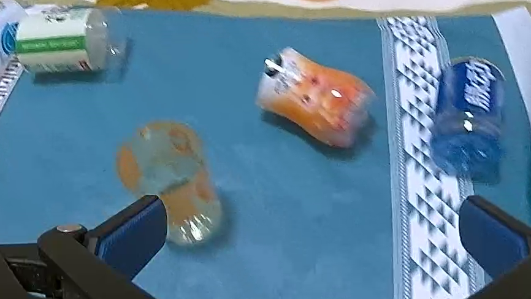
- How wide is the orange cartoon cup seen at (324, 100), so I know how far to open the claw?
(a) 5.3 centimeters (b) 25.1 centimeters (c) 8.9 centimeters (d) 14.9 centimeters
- a
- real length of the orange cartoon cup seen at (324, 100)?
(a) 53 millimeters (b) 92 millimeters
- b
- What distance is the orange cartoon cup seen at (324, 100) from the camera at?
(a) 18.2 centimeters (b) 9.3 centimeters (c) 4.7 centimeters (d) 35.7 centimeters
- d
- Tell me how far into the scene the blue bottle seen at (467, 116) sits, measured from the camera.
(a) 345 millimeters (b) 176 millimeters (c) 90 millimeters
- a
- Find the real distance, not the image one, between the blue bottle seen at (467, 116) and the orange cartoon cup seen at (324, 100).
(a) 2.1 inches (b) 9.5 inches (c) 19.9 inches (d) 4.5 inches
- d
